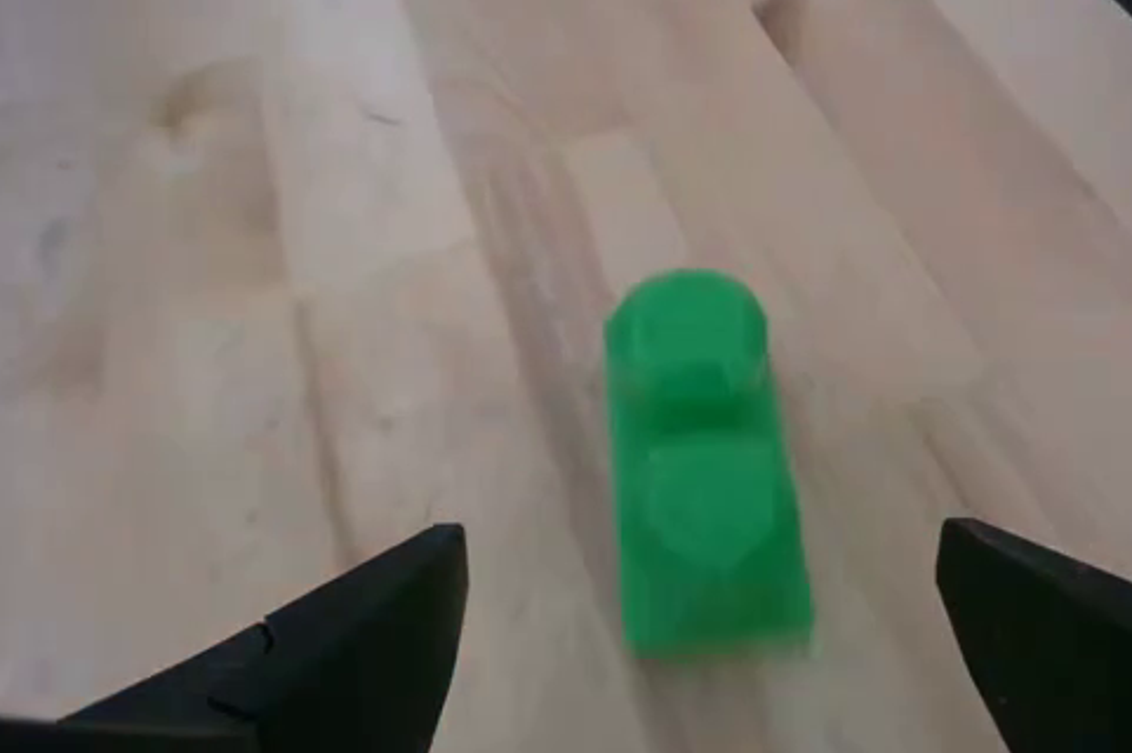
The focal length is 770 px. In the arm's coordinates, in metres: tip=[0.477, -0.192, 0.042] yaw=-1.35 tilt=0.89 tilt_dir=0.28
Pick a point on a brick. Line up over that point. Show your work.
Brick: at (697, 485)
Spot straight below the gripper: (697, 571)
Offset right in the image ≈ 0.000 m
Offset up in the image ≈ 0.014 m
Image right, in the arm's axes = (cos(yaw), sin(yaw)) = (cos(-1.35), sin(-1.35)) = (0.219, -0.976)
Image up, in the arm's axes = (-sin(yaw), cos(yaw)) = (0.976, 0.219)
Move = offset right · image right + offset up · image up = 0.000 · (0.219, -0.976) + 0.014 · (0.976, 0.219) = (0.014, 0.003) m
New position = tip + move = (0.477, -0.192) + (0.014, 0.003) = (0.491, -0.189) m
Length of the move = √(0.014² + 0.003²) = 0.014 m
Already lined up (within 0.02 m)? 0.014 < 0.02, so yes
